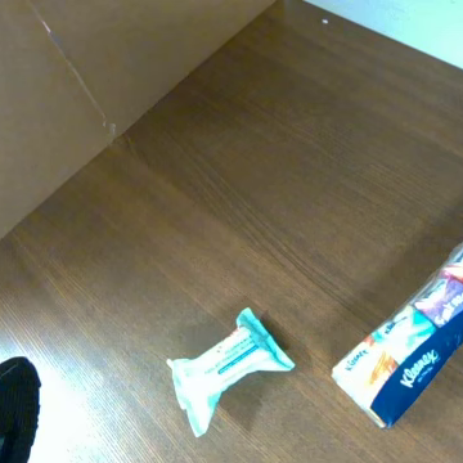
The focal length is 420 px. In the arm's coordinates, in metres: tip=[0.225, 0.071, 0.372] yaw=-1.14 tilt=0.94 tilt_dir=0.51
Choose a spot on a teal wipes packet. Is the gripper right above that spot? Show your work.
Teal wipes packet: at (230, 367)
Spot straight below the gripper: (307, 432)
Error right in the picture ≈ -0.076 m
Error up in the picture ≈ 0.059 m
Picture right, in the arm's axes = (cos(yaw), sin(yaw)) = (cos(-1.14), sin(-1.14)) = (0.418, -0.909)
Picture up, in the arm's axes = (-sin(yaw), cos(yaw)) = (0.909, 0.418)
Move = error right * picture right + error up * picture up = -0.076 * (0.418, -0.909) + 0.059 * (0.909, 0.418) = (0.022, 0.094) m
Goal = tip + move = (0.225, 0.071) + (0.022, 0.094) = (0.247, 0.165) m
Length of the move = sqrt(0.022^2 + 0.094^2) = 0.097 m
Lined up (within 0.02 m)? 0.097 >= 0.02, so no
